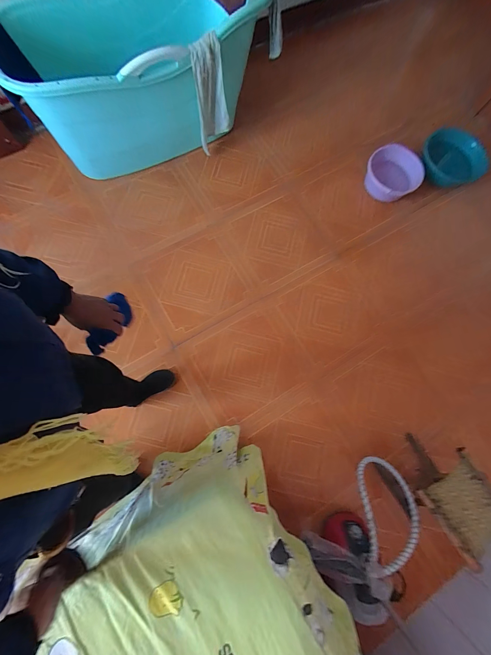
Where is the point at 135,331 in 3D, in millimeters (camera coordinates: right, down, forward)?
(-522, 17, 1232)

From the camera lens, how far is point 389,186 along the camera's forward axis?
53.12 inches

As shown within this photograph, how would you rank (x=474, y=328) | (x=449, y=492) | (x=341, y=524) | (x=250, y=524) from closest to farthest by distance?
(x=250, y=524) → (x=449, y=492) → (x=341, y=524) → (x=474, y=328)

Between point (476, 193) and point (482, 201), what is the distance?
0.196 ft

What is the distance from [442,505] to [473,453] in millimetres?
452

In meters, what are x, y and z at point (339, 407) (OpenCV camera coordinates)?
(0.439, 0.371, 1.204)

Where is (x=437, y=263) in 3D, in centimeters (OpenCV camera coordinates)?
(104.3, -34.9, 140.6)

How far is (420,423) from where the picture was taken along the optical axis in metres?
1.197

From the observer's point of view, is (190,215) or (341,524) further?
(190,215)

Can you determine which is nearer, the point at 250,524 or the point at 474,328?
the point at 250,524

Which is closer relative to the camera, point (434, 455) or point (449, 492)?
point (449, 492)

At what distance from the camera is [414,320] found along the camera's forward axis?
1.307 m

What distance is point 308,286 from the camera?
4.329 ft

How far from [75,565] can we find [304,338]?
106.4cm

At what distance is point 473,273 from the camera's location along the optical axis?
1.399m

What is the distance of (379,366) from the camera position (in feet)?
4.102

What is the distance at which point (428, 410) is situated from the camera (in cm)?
121.2

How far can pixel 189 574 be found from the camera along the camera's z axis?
1.792 ft

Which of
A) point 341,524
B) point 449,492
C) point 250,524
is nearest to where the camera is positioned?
point 250,524

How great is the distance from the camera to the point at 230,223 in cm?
137.5

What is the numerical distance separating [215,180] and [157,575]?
158.3 centimetres

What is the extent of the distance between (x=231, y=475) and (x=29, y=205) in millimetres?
1654

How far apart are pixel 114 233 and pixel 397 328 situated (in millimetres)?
1515
